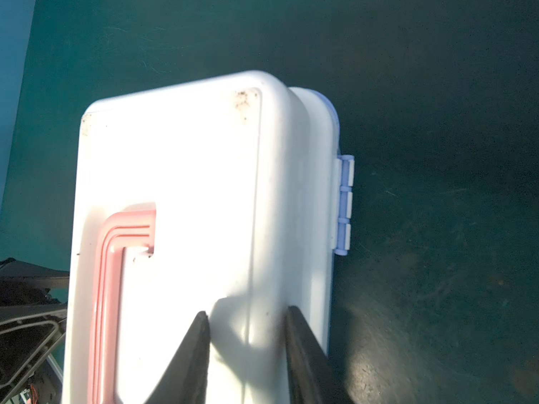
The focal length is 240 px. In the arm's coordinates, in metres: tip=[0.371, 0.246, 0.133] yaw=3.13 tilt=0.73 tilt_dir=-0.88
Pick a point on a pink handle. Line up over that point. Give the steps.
Pink handle: at (129, 226)
Spot straight below the gripper: (237, 329)
Gap right in the image ≈ -0.061 m
Gap up in the image ≈ 0.035 m
Image right, in the arm's axes = (cos(yaw), sin(yaw)) = (cos(3.13), sin(3.13)) = (-1.000, 0.012)
Image up, in the arm's axes = (-sin(yaw), cos(yaw)) = (-0.012, -1.000)
Move = gap right × image right + gap up × image up = -0.061 × (-1.000, 0.012) + 0.035 × (-0.012, -1.000) = (0.061, -0.036) m
Target = tip + move = (0.371, 0.246) + (0.061, -0.036) = (0.432, 0.210) m
Length of the move = √(0.061² + (-0.036)²) = 0.071 m
Lined up to begin with (within 0.02 m)? 0.071 ≥ 0.02, so no
